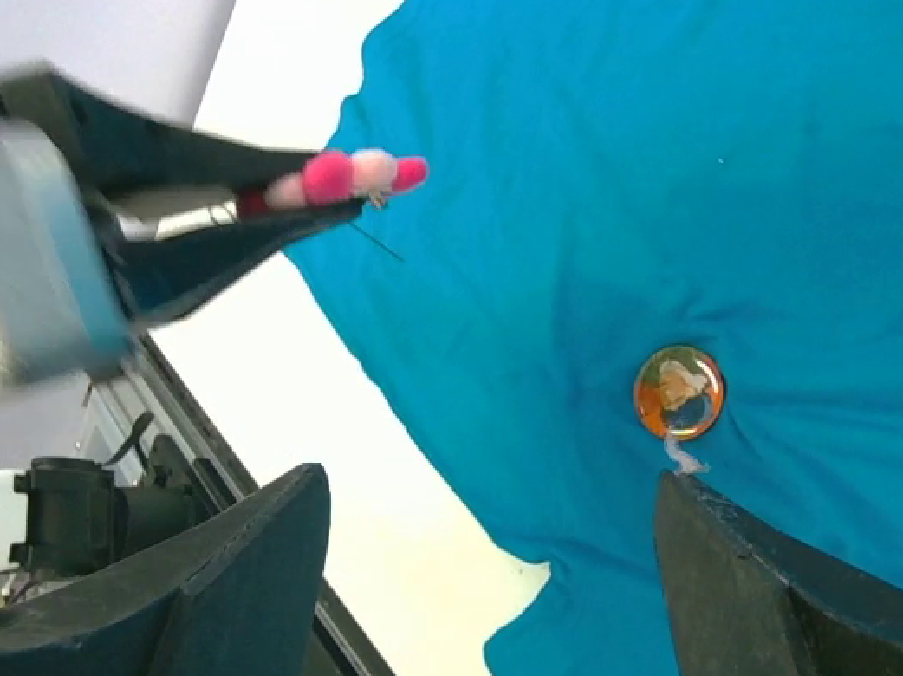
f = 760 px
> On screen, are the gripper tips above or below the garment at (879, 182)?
below
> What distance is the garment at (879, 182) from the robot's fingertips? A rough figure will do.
24 cm
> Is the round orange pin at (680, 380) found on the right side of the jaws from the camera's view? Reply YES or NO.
YES
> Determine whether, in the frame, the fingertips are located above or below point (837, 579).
above
